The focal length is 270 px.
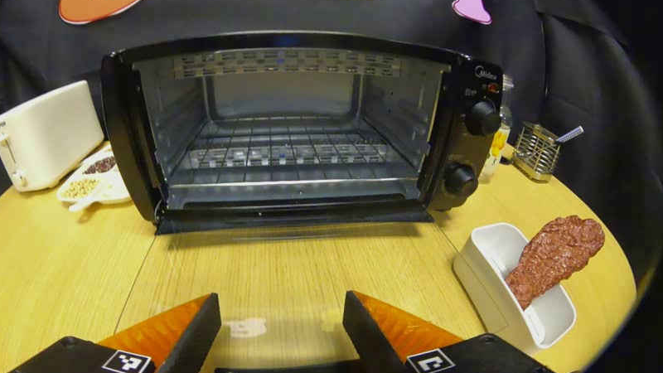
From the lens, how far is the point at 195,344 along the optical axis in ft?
0.285

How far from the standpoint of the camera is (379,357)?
8.4cm

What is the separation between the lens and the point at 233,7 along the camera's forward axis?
15.46 inches

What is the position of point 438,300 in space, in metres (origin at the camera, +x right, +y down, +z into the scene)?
(0.096, 0.107, 0.194)

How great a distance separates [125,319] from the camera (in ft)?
0.433

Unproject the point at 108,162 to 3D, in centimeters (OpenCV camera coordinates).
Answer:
(-34.7, -4.8, 30.7)

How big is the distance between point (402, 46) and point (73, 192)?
1.366ft

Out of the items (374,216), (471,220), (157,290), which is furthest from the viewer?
(471,220)

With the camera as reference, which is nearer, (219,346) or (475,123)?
(219,346)

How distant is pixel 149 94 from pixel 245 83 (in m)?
0.225

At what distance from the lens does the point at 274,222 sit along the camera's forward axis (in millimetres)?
241

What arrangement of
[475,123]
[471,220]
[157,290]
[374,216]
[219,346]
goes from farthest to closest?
1. [471,220]
2. [374,216]
3. [475,123]
4. [157,290]
5. [219,346]

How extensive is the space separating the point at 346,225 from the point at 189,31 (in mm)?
504

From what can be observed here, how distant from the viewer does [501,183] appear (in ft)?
1.267

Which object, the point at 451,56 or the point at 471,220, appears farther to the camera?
the point at 471,220

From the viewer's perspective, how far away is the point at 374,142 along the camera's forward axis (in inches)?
12.75

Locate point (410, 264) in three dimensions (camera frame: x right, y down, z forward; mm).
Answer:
(76, 80, 229)

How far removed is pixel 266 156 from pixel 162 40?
1.310ft

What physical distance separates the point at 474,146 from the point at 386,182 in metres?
0.097

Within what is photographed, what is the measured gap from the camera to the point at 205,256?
208mm

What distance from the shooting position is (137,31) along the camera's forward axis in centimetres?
34.0

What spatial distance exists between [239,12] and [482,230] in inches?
22.57
